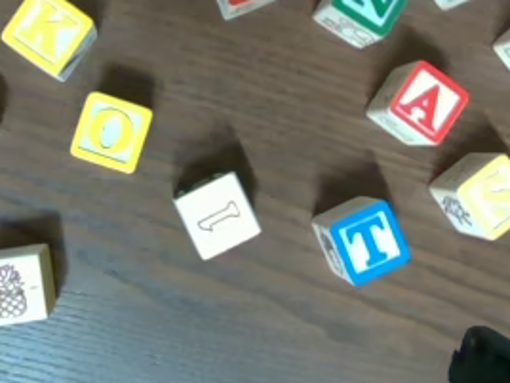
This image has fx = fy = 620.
To pass between the yellow block at pixel (497, 199) and the yellow-faced cube at pixel (113, 126) without going around either, which side of the yellow block at pixel (497, 199) should the fingers skim past, right or left?
left
Does the yellow-faced cube at pixel (113, 126) fall inside the left half of the frame?
yes
